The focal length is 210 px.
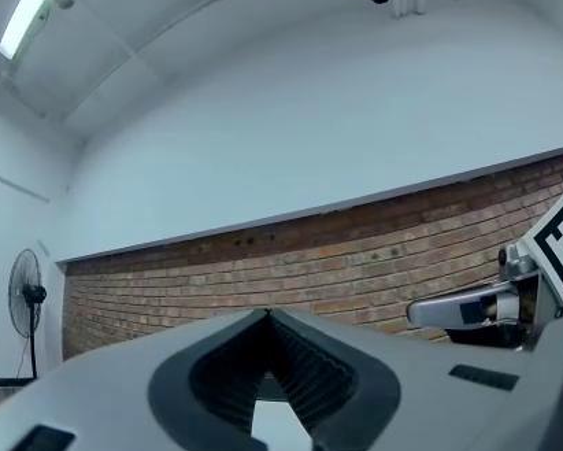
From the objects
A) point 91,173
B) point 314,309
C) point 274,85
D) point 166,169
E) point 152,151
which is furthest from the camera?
point 91,173

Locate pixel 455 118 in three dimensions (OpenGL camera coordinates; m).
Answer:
(0.886, 0.518, -0.784)

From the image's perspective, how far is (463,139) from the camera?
2.459ft

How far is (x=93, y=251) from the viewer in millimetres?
1382

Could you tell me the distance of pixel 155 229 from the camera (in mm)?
1171

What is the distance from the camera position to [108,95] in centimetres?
169.0

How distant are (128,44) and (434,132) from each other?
256.8 cm

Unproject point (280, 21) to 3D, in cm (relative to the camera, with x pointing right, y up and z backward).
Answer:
(0.2, 185.3, -137.2)

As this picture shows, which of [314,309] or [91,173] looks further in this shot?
[91,173]

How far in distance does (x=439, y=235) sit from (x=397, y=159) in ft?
1.285

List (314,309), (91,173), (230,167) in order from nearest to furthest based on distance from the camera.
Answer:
1. (314,309)
2. (230,167)
3. (91,173)

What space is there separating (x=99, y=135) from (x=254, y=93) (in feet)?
8.097

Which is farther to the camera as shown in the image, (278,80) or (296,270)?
(278,80)

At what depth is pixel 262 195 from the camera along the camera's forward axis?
0.989 metres

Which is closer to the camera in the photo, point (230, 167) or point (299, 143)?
point (299, 143)

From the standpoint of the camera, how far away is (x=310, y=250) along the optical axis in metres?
0.987

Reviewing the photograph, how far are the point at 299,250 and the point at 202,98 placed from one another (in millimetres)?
1430

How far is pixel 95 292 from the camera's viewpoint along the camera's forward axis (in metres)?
1.485

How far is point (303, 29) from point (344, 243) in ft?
5.908

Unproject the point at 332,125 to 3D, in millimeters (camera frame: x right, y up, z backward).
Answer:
(266, 515, -981)

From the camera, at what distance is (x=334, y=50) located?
1144mm

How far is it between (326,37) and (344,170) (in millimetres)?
1236

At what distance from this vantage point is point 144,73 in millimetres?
1589
